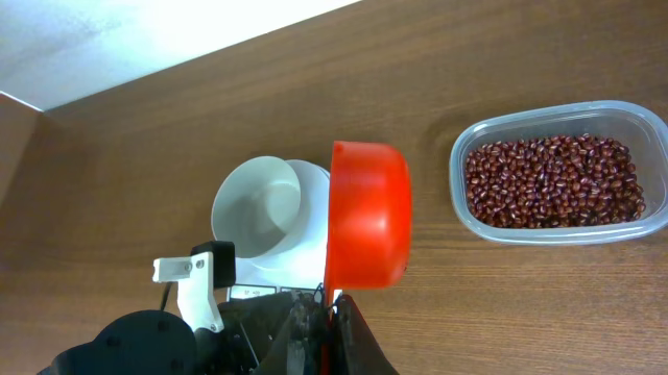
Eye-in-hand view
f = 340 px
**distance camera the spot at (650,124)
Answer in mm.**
The spot at (650,124) sits about 262 mm away.

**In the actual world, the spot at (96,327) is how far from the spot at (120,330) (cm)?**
It comes to 43.6 cm.

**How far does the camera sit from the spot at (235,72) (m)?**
Close to 0.621 m.

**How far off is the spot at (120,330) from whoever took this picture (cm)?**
Looks like 19.7 cm.

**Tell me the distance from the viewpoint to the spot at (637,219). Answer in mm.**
I'd say 272 mm.

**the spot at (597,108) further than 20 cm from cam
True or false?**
True

